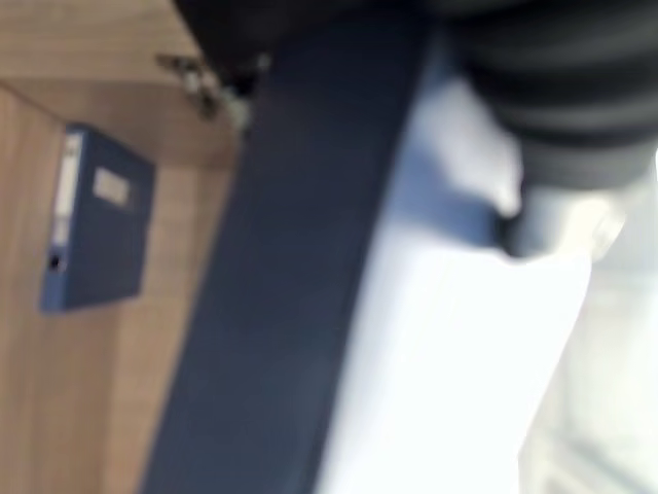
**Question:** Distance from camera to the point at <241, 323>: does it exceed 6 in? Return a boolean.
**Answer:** False

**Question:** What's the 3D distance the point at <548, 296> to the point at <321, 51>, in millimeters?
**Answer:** 104

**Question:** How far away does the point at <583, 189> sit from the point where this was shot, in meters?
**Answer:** 0.066

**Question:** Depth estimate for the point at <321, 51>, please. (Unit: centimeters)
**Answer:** 7.2

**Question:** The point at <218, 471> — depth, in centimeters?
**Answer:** 7.3

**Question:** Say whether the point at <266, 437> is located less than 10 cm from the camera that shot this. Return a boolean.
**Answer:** True

